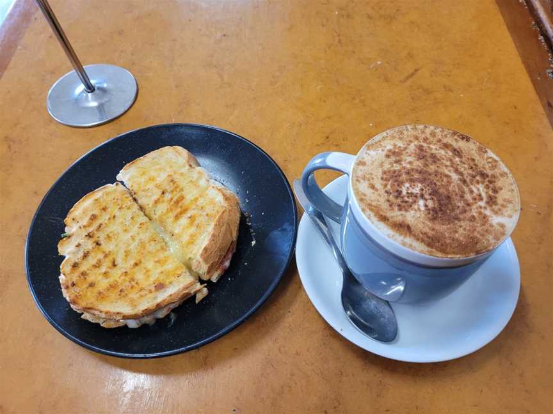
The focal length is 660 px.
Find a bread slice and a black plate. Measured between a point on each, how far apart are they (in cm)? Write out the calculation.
Bread slice: pixel (119, 263), depth ≈ 47.8 cm
Black plate: pixel (223, 294), depth ≈ 45.9 cm
Difference in the image plane ≈ 7.9 cm
Depth difference = 47.8 − 45.9 = 1.9 cm
Distance = √(difference in the image plane² + depth difference²) = √(7.9² + 1.9²) = 8.1 cm
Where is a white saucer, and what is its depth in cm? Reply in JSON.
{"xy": [415, 321], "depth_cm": 42.7}
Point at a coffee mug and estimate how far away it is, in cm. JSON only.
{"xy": [380, 250], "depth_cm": 38.1}
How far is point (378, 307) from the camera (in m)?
0.433
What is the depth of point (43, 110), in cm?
60.2
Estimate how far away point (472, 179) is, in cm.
38.5
